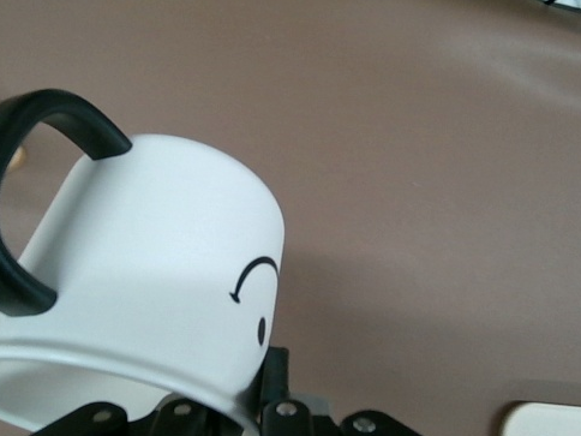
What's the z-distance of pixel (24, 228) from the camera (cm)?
41.5 centimeters
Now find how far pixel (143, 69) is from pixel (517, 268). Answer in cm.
43.4 centimeters
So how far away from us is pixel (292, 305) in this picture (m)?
0.449 meters
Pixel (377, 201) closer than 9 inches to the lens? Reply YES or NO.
NO
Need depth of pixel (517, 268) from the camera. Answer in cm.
49.3 centimeters
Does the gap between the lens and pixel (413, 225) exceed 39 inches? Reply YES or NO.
NO
